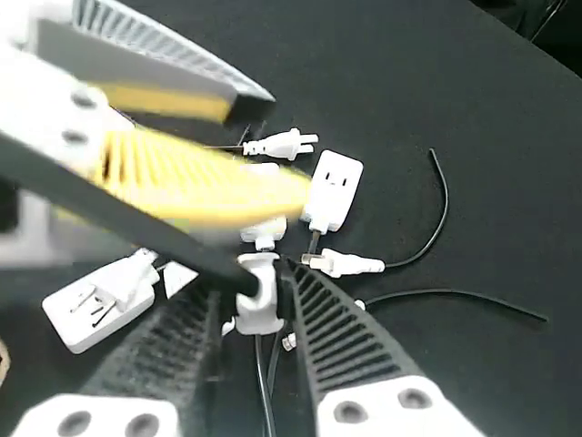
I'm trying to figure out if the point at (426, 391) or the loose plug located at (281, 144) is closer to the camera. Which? The point at (426, 391), I think.
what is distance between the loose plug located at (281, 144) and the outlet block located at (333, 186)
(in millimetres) Roughly 45 mm in a straight line.
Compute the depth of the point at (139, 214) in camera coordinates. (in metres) The point at (139, 214) sits about 0.078 m away.
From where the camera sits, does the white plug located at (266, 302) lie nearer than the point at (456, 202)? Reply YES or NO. YES.
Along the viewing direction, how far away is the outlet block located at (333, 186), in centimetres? It's about 26.9 cm away.
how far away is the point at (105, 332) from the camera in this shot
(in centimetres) 21.2 cm or so.
